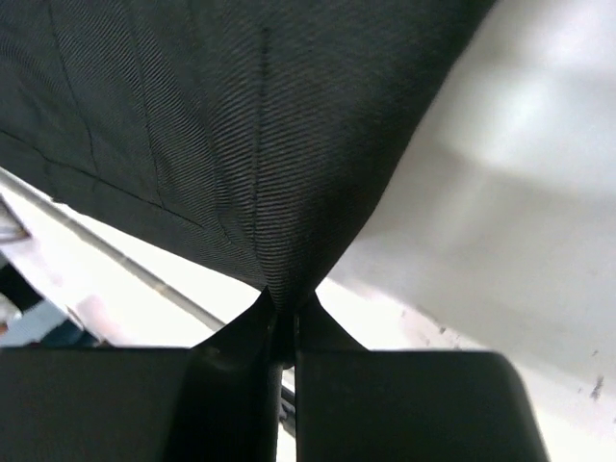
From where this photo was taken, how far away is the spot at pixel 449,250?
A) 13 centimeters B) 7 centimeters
A) 13 centimeters
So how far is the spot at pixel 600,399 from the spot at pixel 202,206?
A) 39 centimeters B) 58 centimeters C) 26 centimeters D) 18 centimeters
D) 18 centimeters
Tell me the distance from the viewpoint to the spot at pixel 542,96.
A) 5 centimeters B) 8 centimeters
B) 8 centimeters
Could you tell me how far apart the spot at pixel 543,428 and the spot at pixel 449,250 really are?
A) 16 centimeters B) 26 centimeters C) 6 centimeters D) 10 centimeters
D) 10 centimeters
